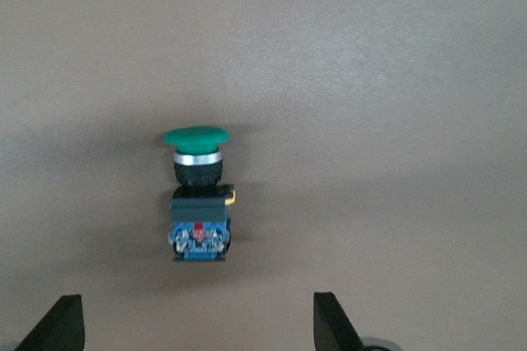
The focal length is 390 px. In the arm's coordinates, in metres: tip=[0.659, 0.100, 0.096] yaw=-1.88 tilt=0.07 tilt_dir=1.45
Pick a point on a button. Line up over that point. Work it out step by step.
Button: at (198, 199)
Going straight down, the gripper lands at: (212, 247)
Error right in the image ≈ -0.008 m
Error up in the image ≈ 0.028 m
Image right, in the arm's axes = (cos(yaw), sin(yaw)) = (cos(-1.88), sin(-1.88)) = (-0.304, -0.953)
Image up, in the arm's axes = (-sin(yaw), cos(yaw)) = (0.953, -0.304)
Move = error right · image right + error up · image up = -0.008 · (-0.304, -0.953) + 0.028 · (0.953, -0.304) = (0.029, -0.001) m
Target = tip + move = (0.659, 0.100) + (0.029, -0.001) = (0.688, 0.099) m
Length of the move = √(0.029² + (-0.001)²) = 0.029 m
Lined up already (within 0.02 m)? 0.029 ≥ 0.02, so no
